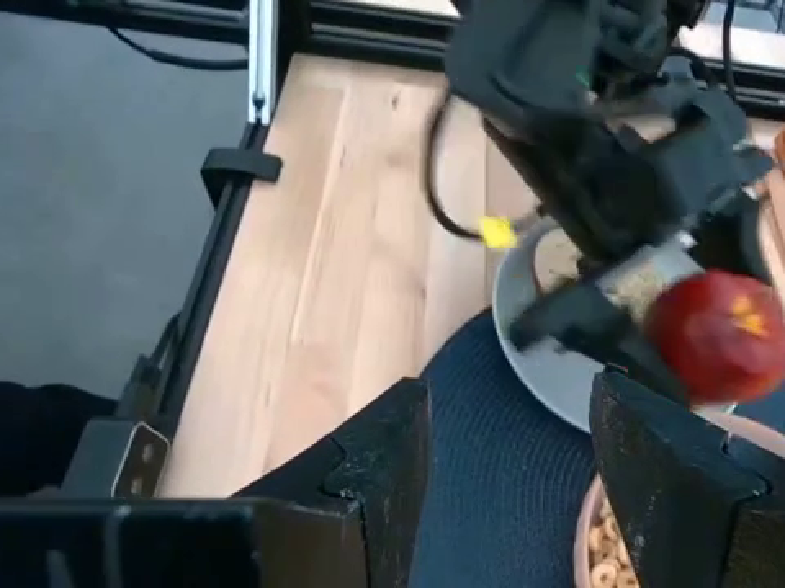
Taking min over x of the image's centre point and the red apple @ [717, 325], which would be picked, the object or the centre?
the centre
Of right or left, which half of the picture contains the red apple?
right
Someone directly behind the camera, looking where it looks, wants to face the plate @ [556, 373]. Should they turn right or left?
right
